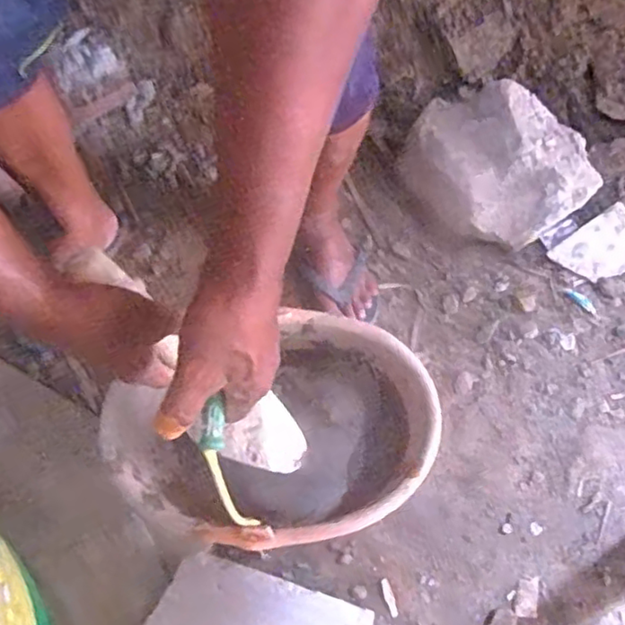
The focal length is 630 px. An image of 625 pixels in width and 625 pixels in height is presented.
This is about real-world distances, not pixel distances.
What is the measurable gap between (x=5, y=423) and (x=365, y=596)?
576 millimetres

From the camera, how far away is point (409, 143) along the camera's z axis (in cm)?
113.5

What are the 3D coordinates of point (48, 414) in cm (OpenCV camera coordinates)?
(-39.0, 15.6, 98.3)

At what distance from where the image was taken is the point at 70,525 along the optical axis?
88.0 centimetres

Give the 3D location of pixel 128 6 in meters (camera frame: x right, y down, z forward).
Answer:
(-0.325, -0.549, 1.268)

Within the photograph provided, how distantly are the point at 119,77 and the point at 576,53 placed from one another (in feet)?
2.675

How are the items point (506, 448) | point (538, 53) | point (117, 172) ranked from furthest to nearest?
point (117, 172) > point (538, 53) > point (506, 448)

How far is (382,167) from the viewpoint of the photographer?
114.7cm

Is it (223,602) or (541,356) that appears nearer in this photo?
(223,602)

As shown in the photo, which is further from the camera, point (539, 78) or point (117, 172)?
point (117, 172)

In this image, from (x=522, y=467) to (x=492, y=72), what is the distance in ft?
2.213

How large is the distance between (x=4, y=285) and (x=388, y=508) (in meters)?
0.379

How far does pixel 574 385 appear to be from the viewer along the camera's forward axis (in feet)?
3.081

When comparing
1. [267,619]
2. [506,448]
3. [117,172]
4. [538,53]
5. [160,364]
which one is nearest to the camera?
[160,364]

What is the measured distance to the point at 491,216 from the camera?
0.984 m

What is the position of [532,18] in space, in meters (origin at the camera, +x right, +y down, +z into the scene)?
(0.367, -0.483, 1.065)

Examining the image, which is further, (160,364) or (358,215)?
(358,215)

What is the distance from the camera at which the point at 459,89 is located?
1.112 meters

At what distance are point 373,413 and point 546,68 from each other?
2.305 feet

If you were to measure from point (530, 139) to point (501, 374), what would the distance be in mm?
363

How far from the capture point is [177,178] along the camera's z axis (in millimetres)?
1195

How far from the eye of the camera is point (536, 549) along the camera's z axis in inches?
32.65

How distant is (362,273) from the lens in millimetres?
1019
